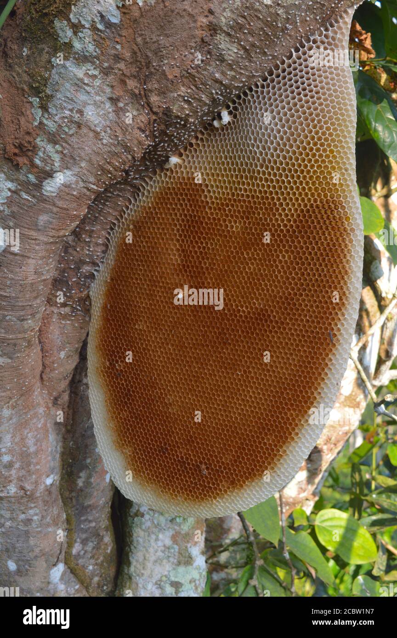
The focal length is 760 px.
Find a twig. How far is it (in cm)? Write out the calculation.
Location: (285, 543)
Edge pixels: (280, 490), (293, 595)
Size in the image = sqrt((293 - 280)^2 + (595 - 490)^2) = 106 px
Actual size ≈ 10.3 cm
Depth = focal length * actual size / size in the image = 760 * 10.3 / 106 = 73.8 cm
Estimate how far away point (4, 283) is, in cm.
50.9
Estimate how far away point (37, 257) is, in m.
0.511
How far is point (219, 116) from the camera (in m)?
0.515
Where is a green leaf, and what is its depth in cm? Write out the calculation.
Location: (344, 536)
Edge pixels: (317, 515), (375, 559)
Size in the image = sqrt((375 - 317)^2 + (559 - 515)^2) = 73 px
Actual size ≈ 7.4 cm
Depth = focal length * actual size / size in the image = 760 * 7.4 / 73 = 77.0 cm
